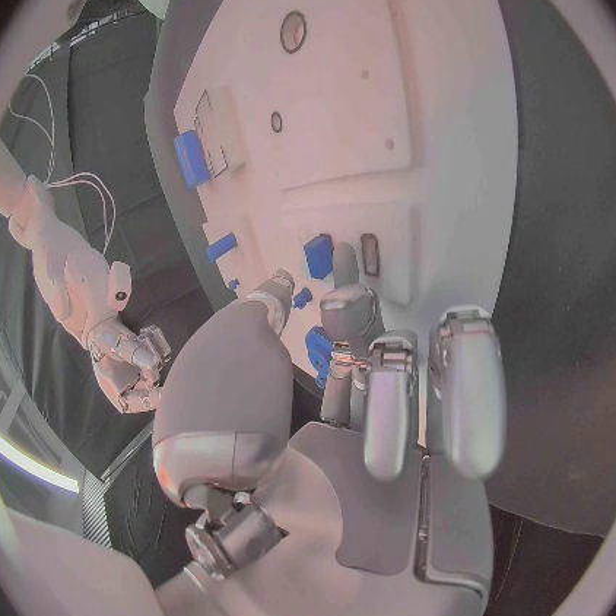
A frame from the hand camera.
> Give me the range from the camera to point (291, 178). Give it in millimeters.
Approximately 135 mm
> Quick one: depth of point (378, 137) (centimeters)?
Approximately 8.1 cm
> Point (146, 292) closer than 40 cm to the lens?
No
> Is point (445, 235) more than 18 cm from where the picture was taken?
No
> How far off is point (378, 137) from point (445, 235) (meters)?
Approximately 0.053 m
